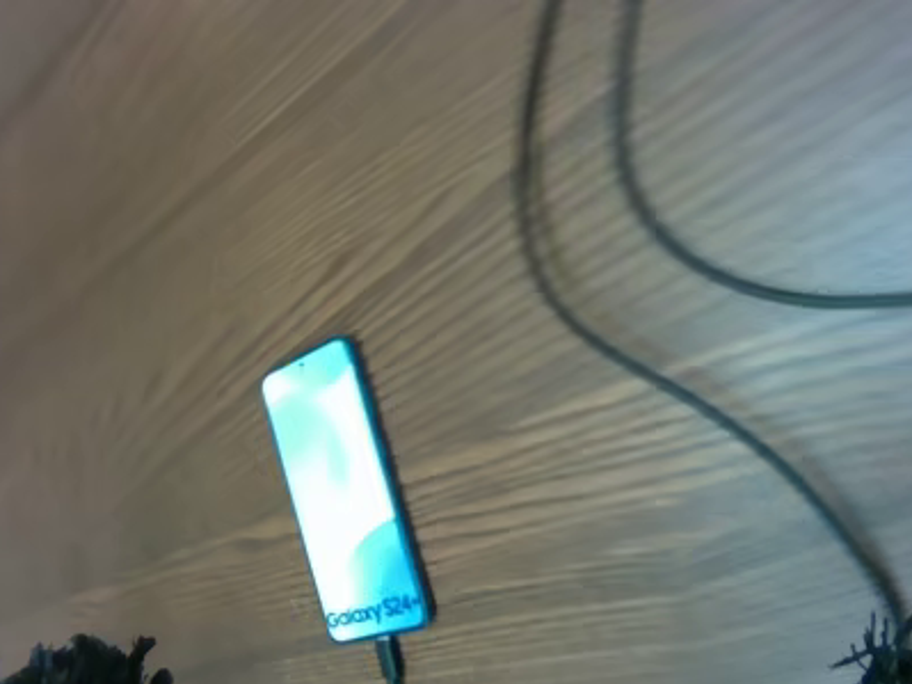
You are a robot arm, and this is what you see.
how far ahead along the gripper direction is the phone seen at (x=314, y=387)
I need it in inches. 12.0 in
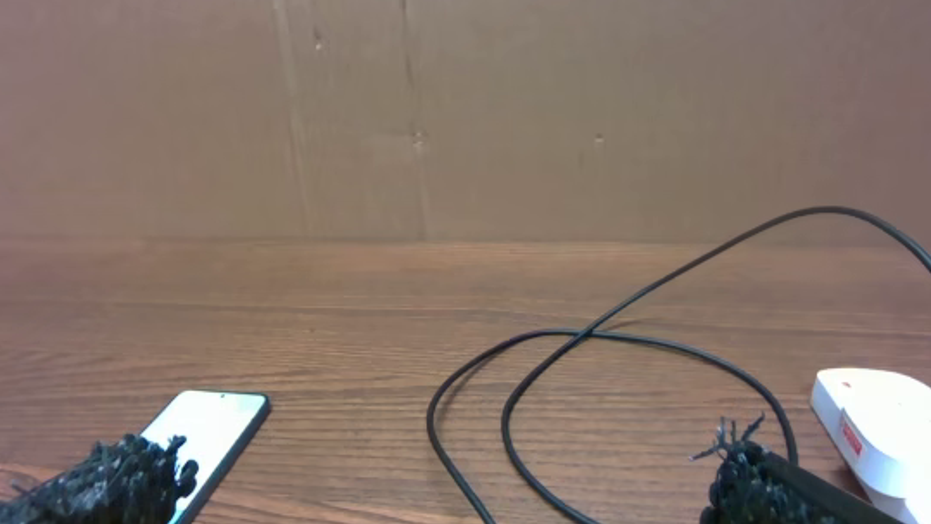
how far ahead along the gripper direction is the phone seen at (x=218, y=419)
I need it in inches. 9.2 in
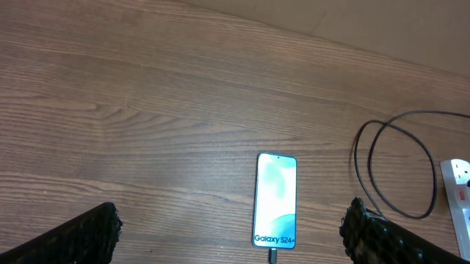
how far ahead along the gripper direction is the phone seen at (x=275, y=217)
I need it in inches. 9.1 in
